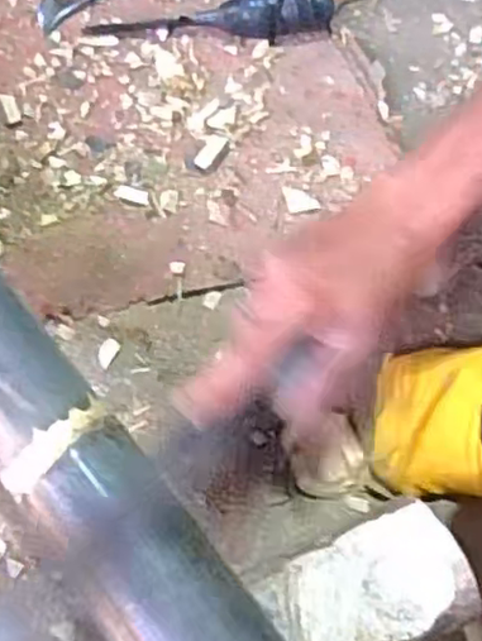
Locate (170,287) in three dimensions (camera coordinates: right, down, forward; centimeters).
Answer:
(-4.9, -2.4, 53.4)

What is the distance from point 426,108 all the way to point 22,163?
12.29 inches

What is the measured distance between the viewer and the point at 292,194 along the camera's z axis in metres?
0.568

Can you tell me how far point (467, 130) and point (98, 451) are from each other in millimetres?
246

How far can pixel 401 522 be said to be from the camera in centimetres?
45.2

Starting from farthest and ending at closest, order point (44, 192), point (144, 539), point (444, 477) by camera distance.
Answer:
point (44, 192)
point (444, 477)
point (144, 539)

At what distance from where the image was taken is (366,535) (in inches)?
17.69

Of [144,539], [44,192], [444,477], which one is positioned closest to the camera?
[144,539]

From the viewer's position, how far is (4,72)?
0.580 m

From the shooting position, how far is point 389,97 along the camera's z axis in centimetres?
60.6

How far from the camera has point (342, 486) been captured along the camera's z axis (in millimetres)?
504

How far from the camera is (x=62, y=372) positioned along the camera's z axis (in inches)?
16.37

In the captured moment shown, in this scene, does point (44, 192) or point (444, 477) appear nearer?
point (444, 477)

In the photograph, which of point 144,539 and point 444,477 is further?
point 444,477

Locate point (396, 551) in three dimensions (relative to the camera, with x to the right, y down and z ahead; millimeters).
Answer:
(79, 118, 448)

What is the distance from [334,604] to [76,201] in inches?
11.91

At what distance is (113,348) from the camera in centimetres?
52.3

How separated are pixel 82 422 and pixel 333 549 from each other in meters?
0.151

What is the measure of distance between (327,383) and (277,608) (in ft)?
0.383

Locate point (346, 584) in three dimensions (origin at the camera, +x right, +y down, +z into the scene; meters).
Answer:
(0.052, 0.133, 0.438)

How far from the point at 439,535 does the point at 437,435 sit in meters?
0.072

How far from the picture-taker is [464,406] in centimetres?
50.4
